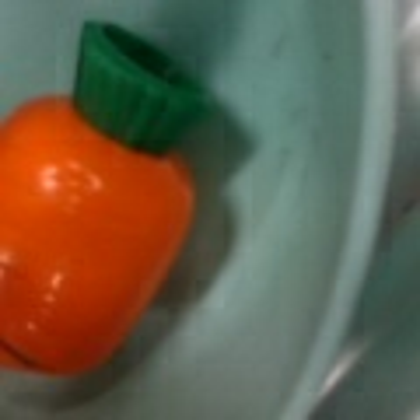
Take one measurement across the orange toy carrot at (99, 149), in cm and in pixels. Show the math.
Real span ≈ 5.3 cm
Edge pixels: (72, 371), (114, 27)
Apparent span = √((114 - 72)² + (371 - 27)²) = 347 px
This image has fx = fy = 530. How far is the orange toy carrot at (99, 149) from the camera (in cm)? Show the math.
Depth = focal length × real span / apparent span = 530 × 5.3 / 347 = 8.1 cm
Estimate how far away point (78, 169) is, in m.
0.073
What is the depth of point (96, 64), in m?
0.070
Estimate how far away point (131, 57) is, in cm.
8.4
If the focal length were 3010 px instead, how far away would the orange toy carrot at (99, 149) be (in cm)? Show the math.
Depth = focal length × real span / apparent span = 3010 × 5.3 / 347 = 46.0 cm
